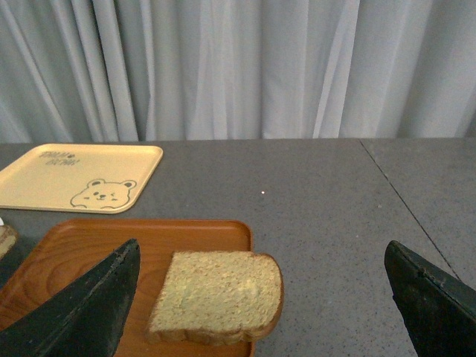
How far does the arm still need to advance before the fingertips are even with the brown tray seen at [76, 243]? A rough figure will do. ~25 cm
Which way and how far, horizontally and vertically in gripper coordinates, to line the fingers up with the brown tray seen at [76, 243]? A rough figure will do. 25 cm to the left, then 22 cm down
